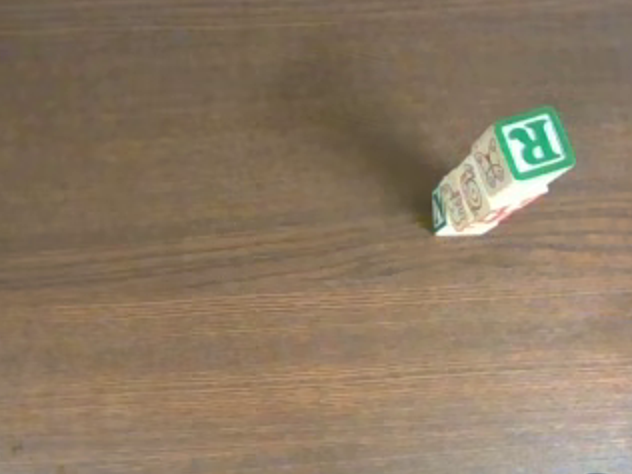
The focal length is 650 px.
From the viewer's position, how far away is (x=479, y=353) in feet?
1.314

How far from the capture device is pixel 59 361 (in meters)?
0.378

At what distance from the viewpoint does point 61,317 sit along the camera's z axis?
0.383m

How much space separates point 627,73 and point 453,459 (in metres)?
0.274

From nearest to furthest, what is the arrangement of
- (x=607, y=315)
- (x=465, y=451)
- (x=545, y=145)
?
(x=545, y=145)
(x=465, y=451)
(x=607, y=315)

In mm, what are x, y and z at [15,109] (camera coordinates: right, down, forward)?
(-195, -83, 410)

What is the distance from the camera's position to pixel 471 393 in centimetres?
39.5

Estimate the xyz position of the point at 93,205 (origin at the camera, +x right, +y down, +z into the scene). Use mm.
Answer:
(-141, -20, 400)

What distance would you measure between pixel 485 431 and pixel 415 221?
0.134m

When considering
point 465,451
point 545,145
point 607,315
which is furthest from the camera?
point 607,315

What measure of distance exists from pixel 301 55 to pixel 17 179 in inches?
7.85

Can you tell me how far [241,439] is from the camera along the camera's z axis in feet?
1.236

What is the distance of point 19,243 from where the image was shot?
0.391m

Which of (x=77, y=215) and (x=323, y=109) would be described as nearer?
(x=77, y=215)

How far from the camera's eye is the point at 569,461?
0.391 meters

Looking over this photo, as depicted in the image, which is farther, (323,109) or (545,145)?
(323,109)

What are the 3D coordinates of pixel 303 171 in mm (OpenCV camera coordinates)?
(-9, -41, 417)

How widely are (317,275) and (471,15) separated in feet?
0.666

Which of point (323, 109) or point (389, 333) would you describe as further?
point (323, 109)

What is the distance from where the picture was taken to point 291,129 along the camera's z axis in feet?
1.384

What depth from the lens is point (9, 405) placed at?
36.9 cm

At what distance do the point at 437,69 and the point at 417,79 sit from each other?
0.049 feet

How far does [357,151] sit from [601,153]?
0.156 metres
